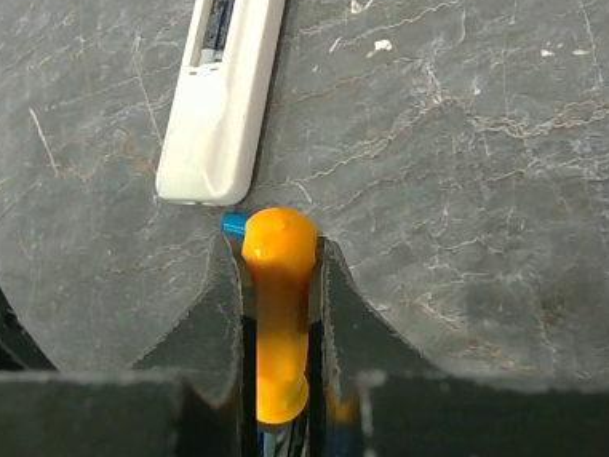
Prompt: I want to know how far pixel (216, 194) is from the camera.
Response: Approx. 0.254 m

Prompt: Give me the range from the camera to pixel (98, 165).
Response: Approx. 0.333 m

Prompt: I want to know how far pixel (205, 329) is from the camera.
Response: Approx. 0.100 m

Prompt: From the camera's viewpoint, is pixel (151, 163) closer in than pixel (373, 182)? Write 1 for yes and 0 for no.
Response: 0

